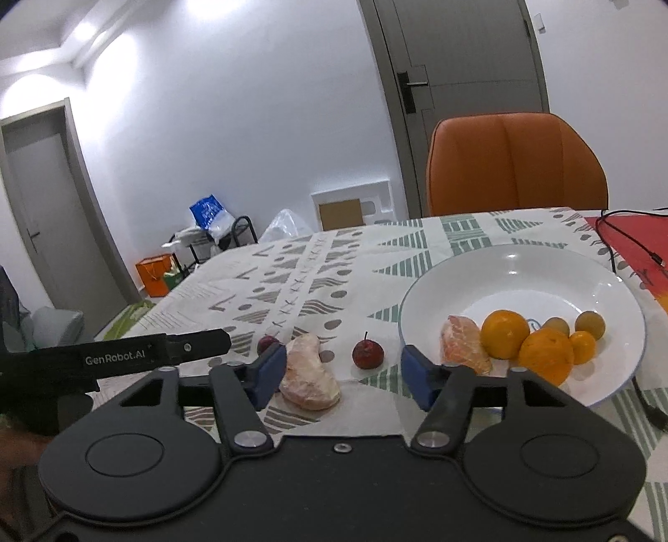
quick one: in the image, would the white plate at (541,283) go down or up to get to the peeled segment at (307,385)?
Options: up | down
=> down
Is the dark red fruit at (367,352) wider than 1.1 centimeters across?
Options: No | Yes
=> Yes
To bring the dark red fruit at (367,352) to the small greenish-brown fruit at (590,320), is the motion to the right or to the left in the image?
Options: left | right
=> right
The peeled segment stays where it is. Does the small greenish-brown fruit at (590,320) need to be moved left or right to reach it?
Options: right | left
=> left
Someone wants to drag the white plate at (541,283) to the peeled segment. Do they drag it right or left in the picture?
Options: left | right
=> left
